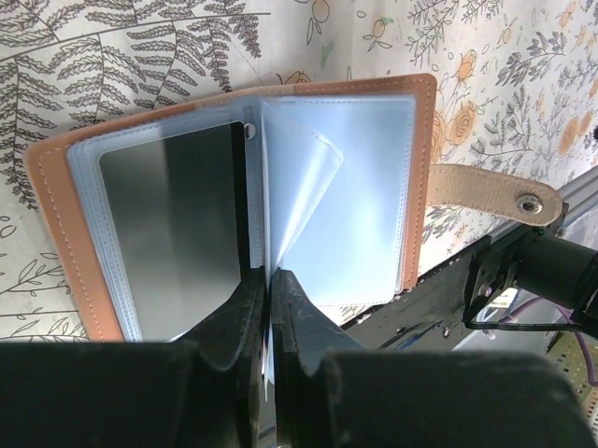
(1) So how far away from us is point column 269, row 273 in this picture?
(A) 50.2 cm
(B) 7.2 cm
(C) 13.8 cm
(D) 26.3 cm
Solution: C
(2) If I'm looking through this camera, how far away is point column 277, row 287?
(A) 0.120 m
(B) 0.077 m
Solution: A
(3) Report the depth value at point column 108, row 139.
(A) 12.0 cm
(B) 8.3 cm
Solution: A
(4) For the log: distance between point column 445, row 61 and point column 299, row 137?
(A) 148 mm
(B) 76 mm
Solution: A
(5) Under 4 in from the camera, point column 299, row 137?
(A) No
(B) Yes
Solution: A
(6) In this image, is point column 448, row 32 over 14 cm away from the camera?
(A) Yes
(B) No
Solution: A
